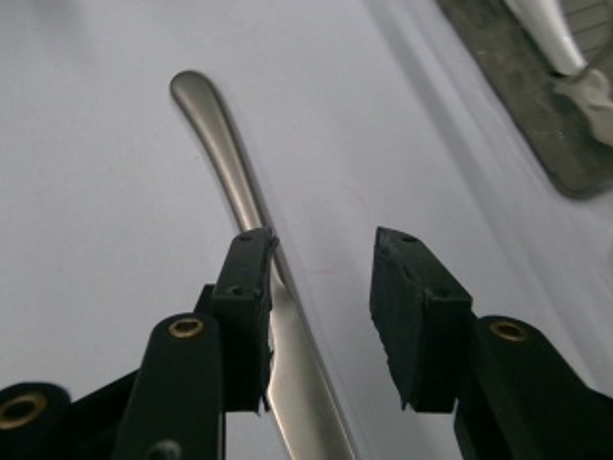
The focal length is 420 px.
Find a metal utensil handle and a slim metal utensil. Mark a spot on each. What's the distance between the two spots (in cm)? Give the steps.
Metal utensil handle: pixel (196, 94), depth ~ 18.2 cm
Slim metal utensil: pixel (299, 391), depth ~ 14.4 cm
Difference across the image ~ 12.3 cm
Depth difference = 18.2 - 14.4 = 3.8 cm
Distance = sqrt(difference across the image**2 + depth difference**2) = sqrt(12.3**2 + 3.8**2) = 12.9 cm
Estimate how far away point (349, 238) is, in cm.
16.2
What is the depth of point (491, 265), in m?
0.16
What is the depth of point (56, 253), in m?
0.17
